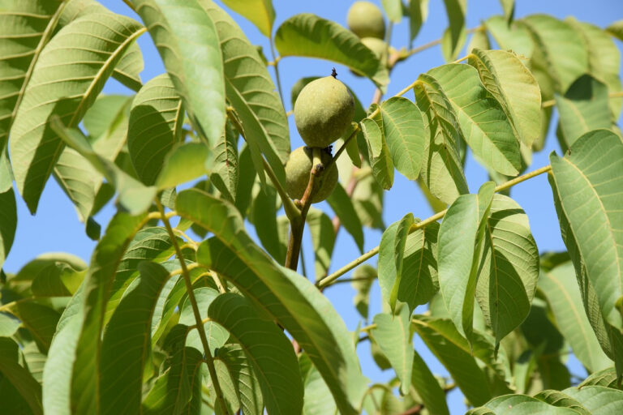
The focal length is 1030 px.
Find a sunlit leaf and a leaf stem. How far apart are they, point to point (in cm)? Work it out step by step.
Sunlit leaf: at (64, 92), depth ≈ 61.6 cm
Leaf stem: at (418, 226), depth ≈ 67.7 cm
Difference across the image ≈ 23.2 cm
Depth difference = 67.7 − 61.6 = 6.1 cm
Distance = √(difference across the image² + depth difference²) = √(23.2² + 6.1²) = 24.0 cm
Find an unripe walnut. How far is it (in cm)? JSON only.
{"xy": [324, 111], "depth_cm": 67.5}
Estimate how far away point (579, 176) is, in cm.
63.2
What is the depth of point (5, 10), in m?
0.616
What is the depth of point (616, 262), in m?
0.588
